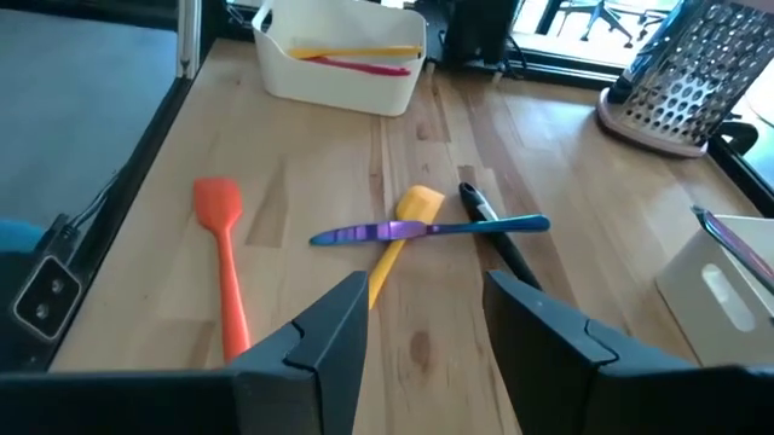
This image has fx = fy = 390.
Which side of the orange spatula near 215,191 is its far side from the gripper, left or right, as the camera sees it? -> left
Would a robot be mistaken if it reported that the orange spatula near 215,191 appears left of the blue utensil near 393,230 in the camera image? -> no
